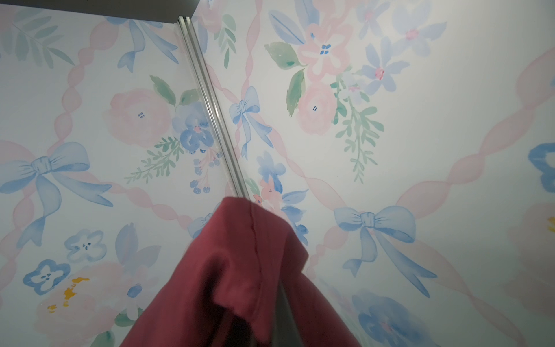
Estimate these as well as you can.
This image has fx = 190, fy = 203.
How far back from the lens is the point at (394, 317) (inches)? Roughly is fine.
15 inches

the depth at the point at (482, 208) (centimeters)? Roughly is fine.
24 centimeters

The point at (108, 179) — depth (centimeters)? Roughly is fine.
46 centimeters

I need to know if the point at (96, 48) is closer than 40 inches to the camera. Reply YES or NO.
YES

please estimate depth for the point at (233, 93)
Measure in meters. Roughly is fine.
0.54 meters

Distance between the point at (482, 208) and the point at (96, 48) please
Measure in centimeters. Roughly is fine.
76 centimeters

